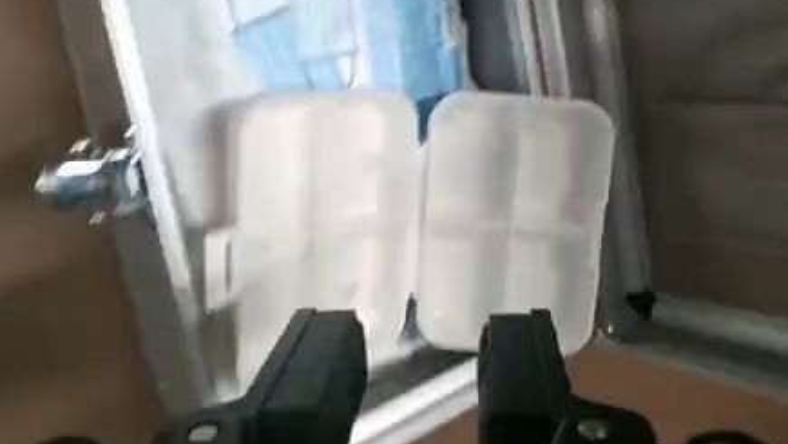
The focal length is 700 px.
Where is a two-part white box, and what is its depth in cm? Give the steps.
Position in the image: (513, 198)
Opposite edges: (205, 241), (600, 241)
Size in pixels = 600 - 205 = 395 px
Real size ≈ 15.0 cm
Distance from the camera = focal length × real size / size in pixels = 700 × 15.0 / 395 = 26.6 cm
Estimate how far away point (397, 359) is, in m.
0.300
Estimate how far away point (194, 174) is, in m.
0.238
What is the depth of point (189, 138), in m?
0.238
